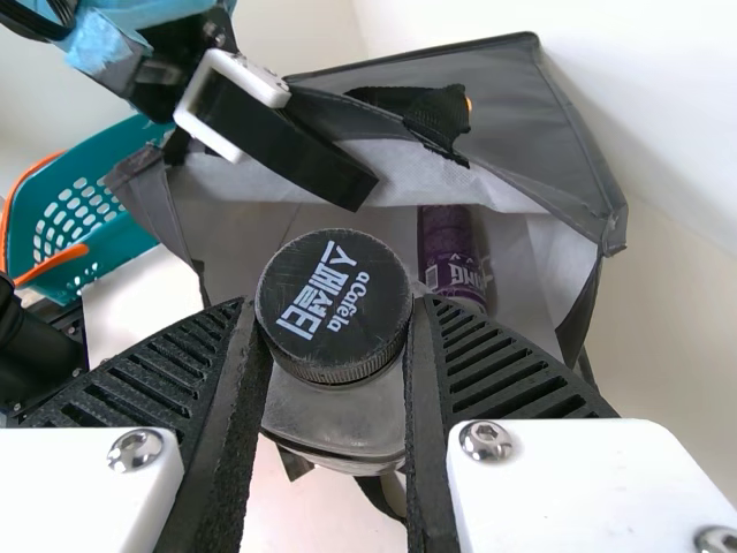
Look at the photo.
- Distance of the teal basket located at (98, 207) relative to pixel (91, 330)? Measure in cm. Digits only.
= 29.3
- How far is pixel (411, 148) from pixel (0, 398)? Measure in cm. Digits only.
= 51.6
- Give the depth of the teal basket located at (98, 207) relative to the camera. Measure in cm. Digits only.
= 74.5
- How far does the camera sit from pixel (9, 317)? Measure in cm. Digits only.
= 45.8
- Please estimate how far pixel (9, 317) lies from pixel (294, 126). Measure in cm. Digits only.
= 43.5
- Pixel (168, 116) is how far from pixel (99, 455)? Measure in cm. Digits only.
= 17.7
